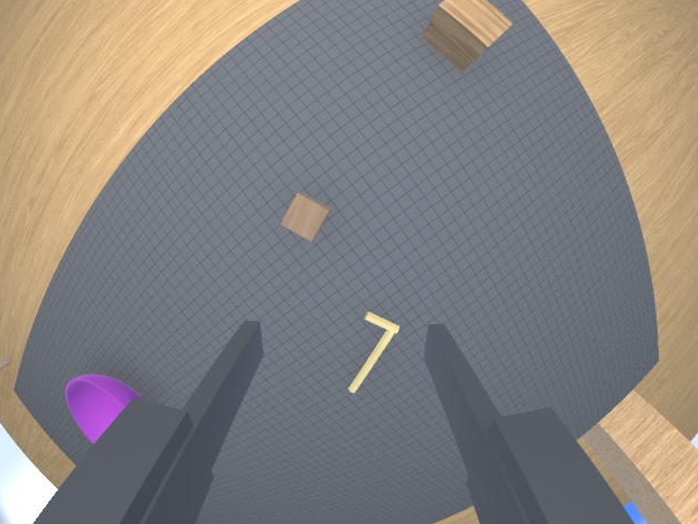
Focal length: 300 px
What is the depth value of the block seen at (305, 215), in centimeters? Round it. Leave out the unit. Answer: 20
How far does the bowl seen at (97, 403) sit from the block seen at (305, 215), in centimeters? Round it. Leave out the unit. Answer: 37
I need the actual distance from the spot at pixel (474, 260) to the hex key seen at (377, 350), not the on-screen one. Report lengths in centimeters. Round it. Leave out the unit. Answer: 11
Check the photo: how much farther is the spot at pixel (658, 128) than the hex key seen at (377, 350), in centimeters? Round it. Leave out the unit. Answer: 55
what depth is the bowl seen at (97, 403) at
Report lengths in centimeters. Round it. Leave out the unit. Answer: 26
How far is the spot at pixel (658, 128) from the spot at pixel (228, 240), in centimeters? Round it. Leave out the unit. Answer: 178
How far away from the viewer does the spot at pixel (228, 240) sit, in centimeters? Round it. Leave out the unit. Answer: 23
